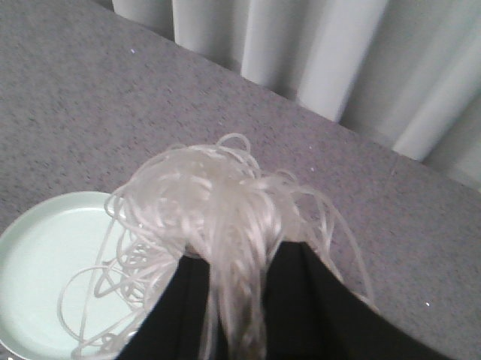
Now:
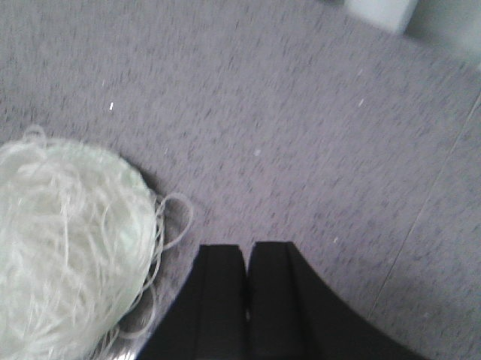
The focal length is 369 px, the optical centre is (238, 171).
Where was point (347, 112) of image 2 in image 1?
[302, 176]
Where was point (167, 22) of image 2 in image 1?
[167, 104]
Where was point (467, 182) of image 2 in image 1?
[386, 228]
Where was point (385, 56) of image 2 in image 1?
[327, 138]
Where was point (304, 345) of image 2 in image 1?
on the gripper
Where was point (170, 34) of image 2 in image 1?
[169, 113]
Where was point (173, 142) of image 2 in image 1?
hidden
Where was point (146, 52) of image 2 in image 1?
[151, 125]
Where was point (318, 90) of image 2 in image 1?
[281, 159]
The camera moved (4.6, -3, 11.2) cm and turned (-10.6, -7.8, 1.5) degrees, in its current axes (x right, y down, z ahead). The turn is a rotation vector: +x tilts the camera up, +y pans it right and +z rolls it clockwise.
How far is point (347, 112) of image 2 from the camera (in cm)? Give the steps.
In image 1: (302, 176)
Lens distortion: small
With the camera's turn undone = (302, 176) rotated by (10.6, 7.8, -1.5) degrees = (356, 104)
Parallax in x = 356 − 347 = 9 px, too small to triangulate
Estimated depth ≈ 38.1 cm
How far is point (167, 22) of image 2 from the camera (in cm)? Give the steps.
In image 1: (167, 104)
Lens distortion: small
With the camera's turn undone = (167, 104) rotated by (10.6, 7.8, -1.5) degrees = (213, 33)
Parallax in x = 213 − 167 = 46 px
Pixels from centre = 213 − 238 = -25 px
Depth = (focal length × move right − pixels from centre × move ahead) / parallax = (369 × 4.6 − (-25) × 11.2) / 46 = (1697.4 − (-280)) / 46 = 1977.4 / 46 = 43.0 cm
